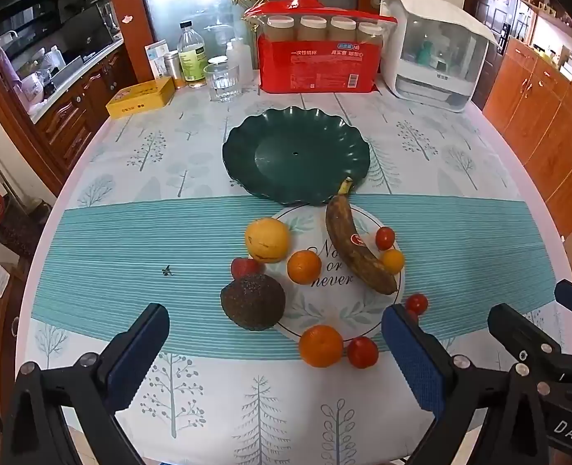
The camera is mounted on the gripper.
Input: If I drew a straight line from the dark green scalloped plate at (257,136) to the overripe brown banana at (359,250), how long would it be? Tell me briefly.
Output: Around 27.8 centimeters.
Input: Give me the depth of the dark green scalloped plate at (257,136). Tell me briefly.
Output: Somewhere near 43.4 centimeters.
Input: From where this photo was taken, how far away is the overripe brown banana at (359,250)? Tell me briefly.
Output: Maybe 28.6 centimeters.
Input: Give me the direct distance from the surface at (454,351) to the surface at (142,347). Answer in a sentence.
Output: I'd say 33.7 centimeters.
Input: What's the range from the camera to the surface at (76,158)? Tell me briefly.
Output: Around 109.0 centimeters.
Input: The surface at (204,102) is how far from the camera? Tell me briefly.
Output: 53.2 centimeters or so.
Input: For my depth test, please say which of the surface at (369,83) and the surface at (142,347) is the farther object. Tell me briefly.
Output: The surface at (369,83).
